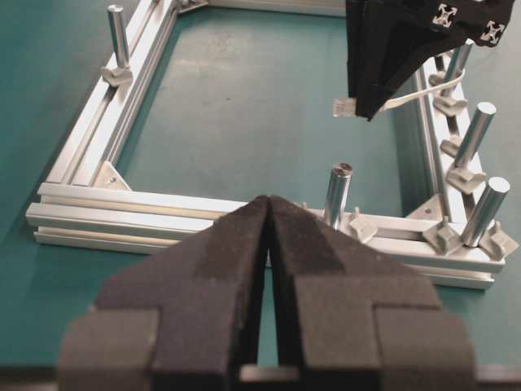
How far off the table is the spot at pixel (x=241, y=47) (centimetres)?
0.0 cm
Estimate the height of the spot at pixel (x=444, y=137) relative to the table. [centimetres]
2.6 cm
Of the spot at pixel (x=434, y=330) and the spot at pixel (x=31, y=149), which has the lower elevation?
The spot at pixel (x=31, y=149)
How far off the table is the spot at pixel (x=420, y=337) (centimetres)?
23.1 cm
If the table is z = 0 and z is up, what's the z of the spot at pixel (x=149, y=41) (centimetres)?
2.6 cm
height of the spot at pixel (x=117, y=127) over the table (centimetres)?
2.4 cm
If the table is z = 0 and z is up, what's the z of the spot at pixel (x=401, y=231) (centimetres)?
2.4 cm
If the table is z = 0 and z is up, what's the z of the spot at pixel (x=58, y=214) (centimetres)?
2.8 cm
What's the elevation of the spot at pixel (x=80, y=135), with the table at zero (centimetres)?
2.8 cm
